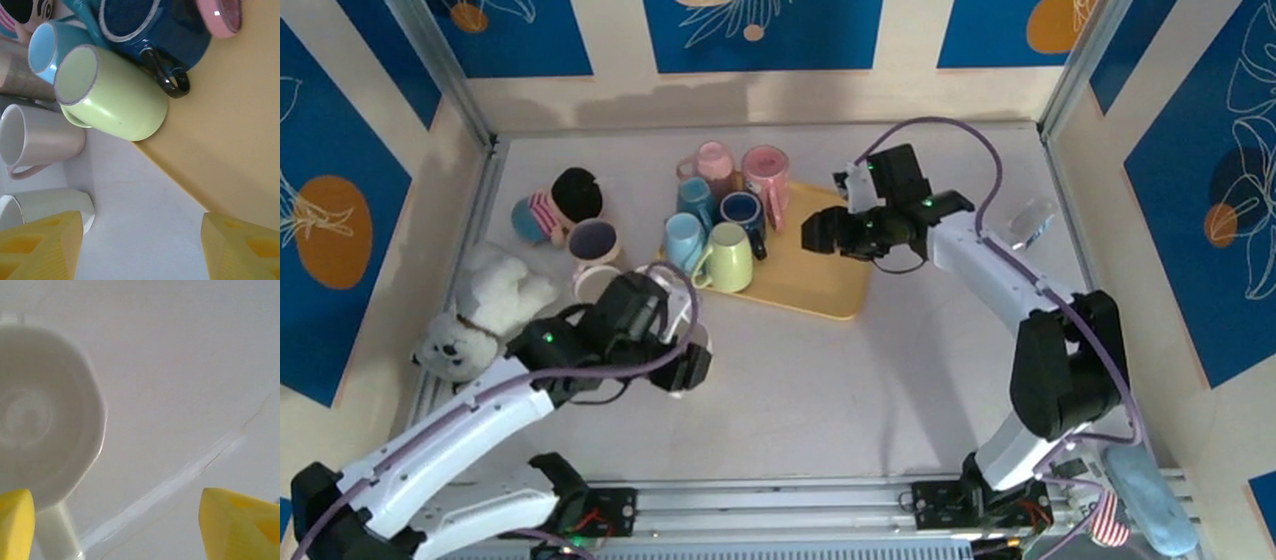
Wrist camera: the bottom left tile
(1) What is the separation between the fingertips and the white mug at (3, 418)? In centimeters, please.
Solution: Roughly 15.3 cm.
